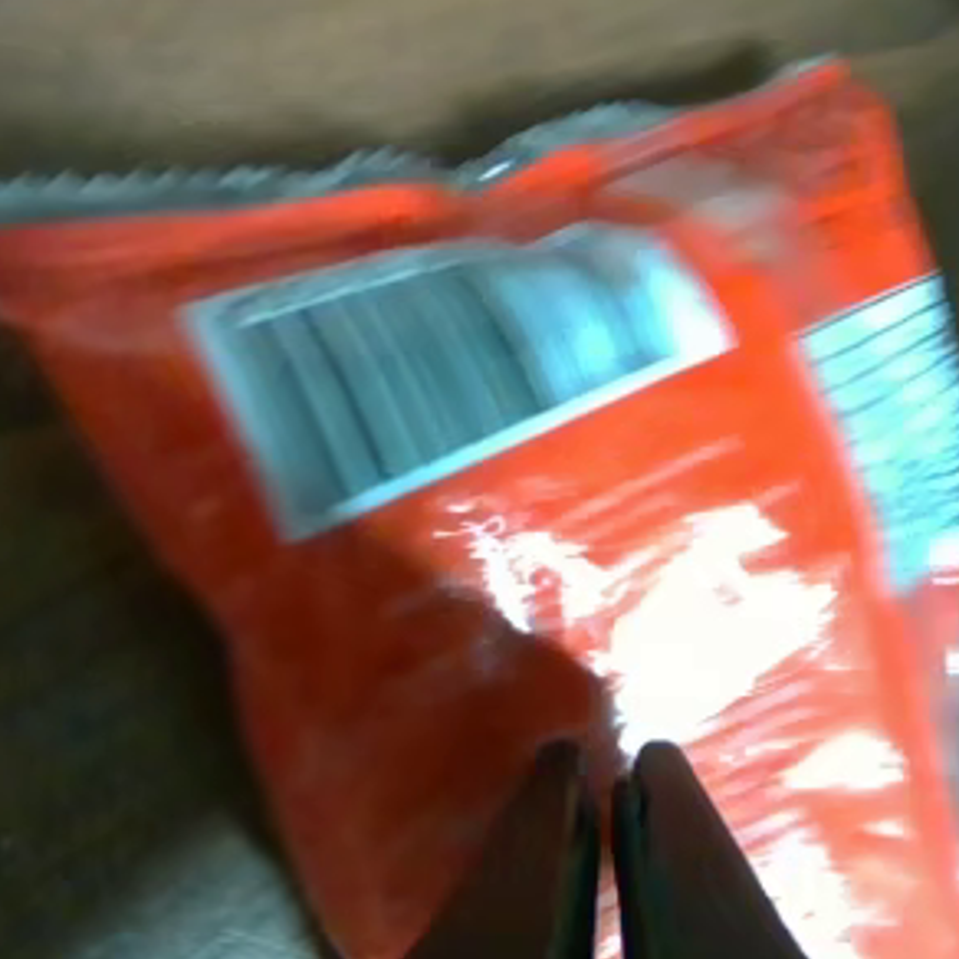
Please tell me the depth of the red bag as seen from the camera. 9.4 centimeters
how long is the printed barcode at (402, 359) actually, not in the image 4.3 centimeters
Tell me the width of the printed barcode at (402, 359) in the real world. 2.0 centimeters
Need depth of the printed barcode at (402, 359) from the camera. 9.1 centimeters
